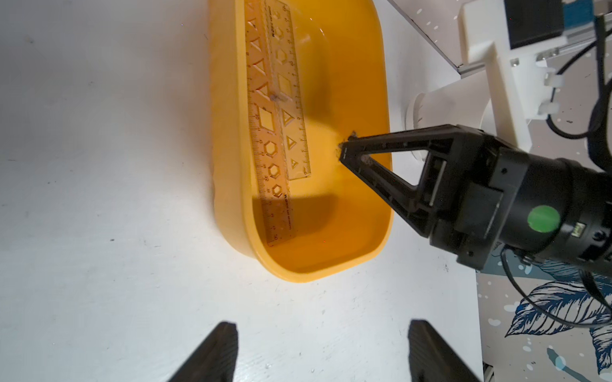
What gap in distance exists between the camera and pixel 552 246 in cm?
13.3

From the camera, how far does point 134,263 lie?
17.3 centimetres

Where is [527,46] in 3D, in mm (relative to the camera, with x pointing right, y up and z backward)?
(105, 64, -117)

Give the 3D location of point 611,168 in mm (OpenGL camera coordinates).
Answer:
(179, 12, -144)

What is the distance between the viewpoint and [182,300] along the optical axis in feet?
0.624

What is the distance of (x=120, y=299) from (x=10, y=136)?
0.096 metres

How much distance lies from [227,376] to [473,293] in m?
0.695

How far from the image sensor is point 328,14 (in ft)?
0.899

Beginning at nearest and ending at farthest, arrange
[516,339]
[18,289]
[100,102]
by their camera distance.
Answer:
[18,289]
[100,102]
[516,339]

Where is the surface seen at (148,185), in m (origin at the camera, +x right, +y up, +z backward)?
(-0.100, 0.004, -0.179)

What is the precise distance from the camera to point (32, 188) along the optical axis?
145mm

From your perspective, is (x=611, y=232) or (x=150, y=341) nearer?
(x=611, y=232)

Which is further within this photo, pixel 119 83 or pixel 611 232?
pixel 119 83

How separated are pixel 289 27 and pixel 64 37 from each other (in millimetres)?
174

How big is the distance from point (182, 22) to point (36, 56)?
87mm

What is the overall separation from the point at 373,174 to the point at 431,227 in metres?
0.049

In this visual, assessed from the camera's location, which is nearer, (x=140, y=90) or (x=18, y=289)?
(x=18, y=289)

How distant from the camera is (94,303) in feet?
0.524

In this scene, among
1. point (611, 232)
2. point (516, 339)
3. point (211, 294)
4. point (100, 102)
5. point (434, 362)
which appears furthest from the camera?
point (516, 339)

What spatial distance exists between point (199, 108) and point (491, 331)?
844 millimetres

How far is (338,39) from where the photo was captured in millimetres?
288

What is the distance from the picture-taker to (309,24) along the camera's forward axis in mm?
280

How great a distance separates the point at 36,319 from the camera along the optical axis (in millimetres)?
145
